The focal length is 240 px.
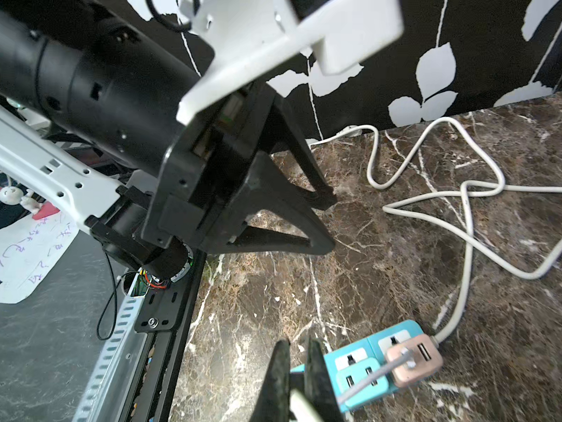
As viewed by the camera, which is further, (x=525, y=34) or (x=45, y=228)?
(x=45, y=228)

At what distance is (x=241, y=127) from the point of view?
0.116 meters

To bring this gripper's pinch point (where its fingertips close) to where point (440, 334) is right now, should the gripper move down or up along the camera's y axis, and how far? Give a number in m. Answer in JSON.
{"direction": "down", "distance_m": 0.073}

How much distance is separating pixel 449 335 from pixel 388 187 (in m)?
0.220

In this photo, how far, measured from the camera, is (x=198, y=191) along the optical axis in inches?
4.18

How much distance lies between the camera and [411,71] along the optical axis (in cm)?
46.0

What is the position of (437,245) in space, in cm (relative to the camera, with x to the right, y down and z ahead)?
(21.8, 4.5, 31.6)

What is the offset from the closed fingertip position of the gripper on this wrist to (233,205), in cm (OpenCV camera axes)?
(-2.8, -5.5, 1.9)

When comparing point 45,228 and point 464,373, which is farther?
point 45,228

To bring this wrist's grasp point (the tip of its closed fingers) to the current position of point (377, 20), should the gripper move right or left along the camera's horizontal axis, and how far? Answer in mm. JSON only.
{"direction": "right", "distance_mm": 26}

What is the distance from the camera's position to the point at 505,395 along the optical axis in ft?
0.698

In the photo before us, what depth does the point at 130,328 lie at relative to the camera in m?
0.363

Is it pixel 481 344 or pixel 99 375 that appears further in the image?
pixel 99 375

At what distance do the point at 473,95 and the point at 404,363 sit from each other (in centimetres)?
55.1

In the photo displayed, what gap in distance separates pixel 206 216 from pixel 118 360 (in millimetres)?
347

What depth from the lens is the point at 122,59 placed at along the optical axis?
0.107 meters

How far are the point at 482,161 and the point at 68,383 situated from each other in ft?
2.294

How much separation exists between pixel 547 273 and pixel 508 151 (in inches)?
8.26

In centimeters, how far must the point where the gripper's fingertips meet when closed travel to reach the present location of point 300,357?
21.9

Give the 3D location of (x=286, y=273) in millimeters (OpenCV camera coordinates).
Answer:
(10, 87, 353)

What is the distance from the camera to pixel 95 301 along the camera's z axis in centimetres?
41.1

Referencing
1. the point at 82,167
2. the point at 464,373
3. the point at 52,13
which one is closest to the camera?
the point at 52,13

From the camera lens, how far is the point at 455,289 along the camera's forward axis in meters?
0.279

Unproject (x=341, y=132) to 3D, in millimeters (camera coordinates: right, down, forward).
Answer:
(138, -163, 527)

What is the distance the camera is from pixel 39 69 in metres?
0.101

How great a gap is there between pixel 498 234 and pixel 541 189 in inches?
3.80

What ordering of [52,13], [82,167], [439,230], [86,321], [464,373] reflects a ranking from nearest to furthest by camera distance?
[52,13]
[464,373]
[82,167]
[439,230]
[86,321]
